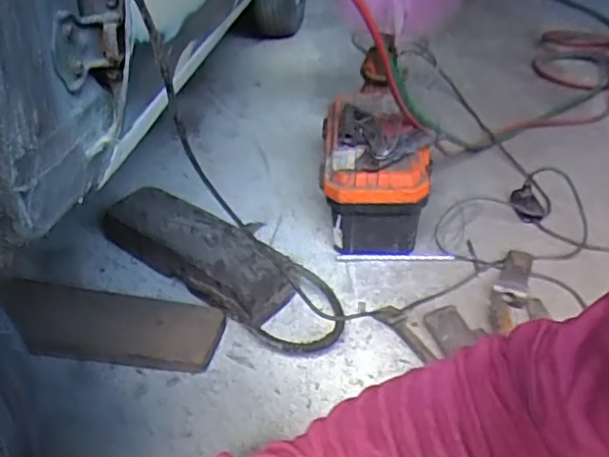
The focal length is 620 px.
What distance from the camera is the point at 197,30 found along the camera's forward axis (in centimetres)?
116.7

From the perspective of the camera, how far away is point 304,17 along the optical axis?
2.398m

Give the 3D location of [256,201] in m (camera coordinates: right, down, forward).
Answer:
(-0.114, -0.064, 1.457)

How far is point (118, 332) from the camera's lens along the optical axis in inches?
42.18

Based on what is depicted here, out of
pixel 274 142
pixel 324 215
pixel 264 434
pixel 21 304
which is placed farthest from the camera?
pixel 274 142

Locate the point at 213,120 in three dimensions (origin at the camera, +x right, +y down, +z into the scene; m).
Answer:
(-0.263, -0.309, 1.770)

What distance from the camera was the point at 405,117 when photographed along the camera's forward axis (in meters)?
1.337

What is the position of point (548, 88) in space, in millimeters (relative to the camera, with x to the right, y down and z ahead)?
(801, -461, 2076)

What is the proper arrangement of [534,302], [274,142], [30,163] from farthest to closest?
[274,142] > [534,302] > [30,163]

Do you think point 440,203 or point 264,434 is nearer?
point 264,434

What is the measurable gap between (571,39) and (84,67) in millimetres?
2299

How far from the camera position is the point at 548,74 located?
7.228ft

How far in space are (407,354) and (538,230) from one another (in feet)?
1.722

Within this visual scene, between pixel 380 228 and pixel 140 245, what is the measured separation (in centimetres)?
49.1

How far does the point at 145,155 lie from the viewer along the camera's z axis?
4.784 ft

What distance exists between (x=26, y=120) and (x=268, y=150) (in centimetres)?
112.5

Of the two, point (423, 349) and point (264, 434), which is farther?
point (423, 349)

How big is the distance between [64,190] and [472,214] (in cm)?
101.4

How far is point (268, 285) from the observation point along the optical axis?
3.643 ft

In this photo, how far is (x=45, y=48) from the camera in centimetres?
56.1

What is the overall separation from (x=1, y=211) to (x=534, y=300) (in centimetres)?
98.9

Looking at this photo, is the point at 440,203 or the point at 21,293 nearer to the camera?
the point at 21,293

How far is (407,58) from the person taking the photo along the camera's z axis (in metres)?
2.050
